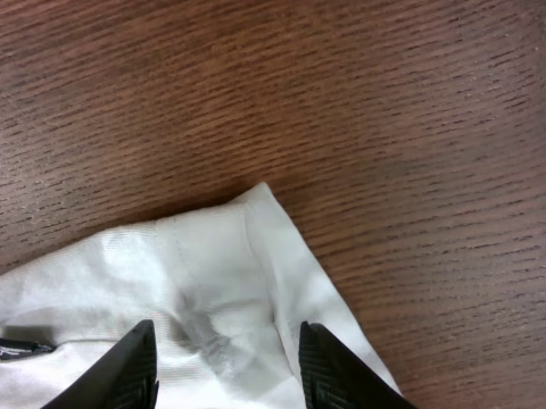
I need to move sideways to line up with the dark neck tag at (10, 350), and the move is 7.5 cm left.
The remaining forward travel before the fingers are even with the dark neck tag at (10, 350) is 1.8 cm.
